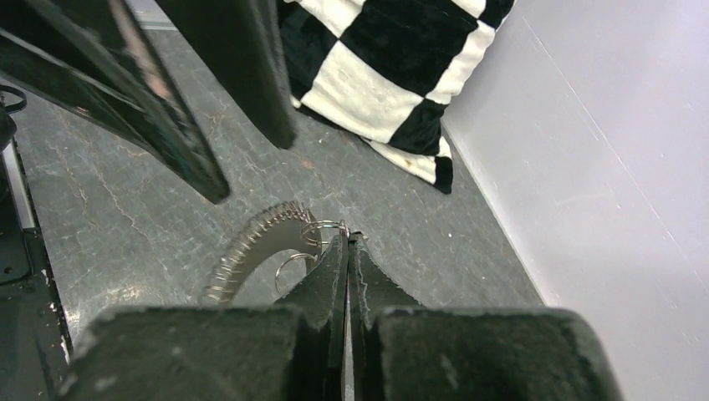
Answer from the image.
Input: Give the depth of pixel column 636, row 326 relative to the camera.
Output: 62.2 cm
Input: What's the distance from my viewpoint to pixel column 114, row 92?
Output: 9.3 cm
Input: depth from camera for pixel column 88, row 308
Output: 36.0 cm
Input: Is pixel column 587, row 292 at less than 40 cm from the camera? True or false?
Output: False
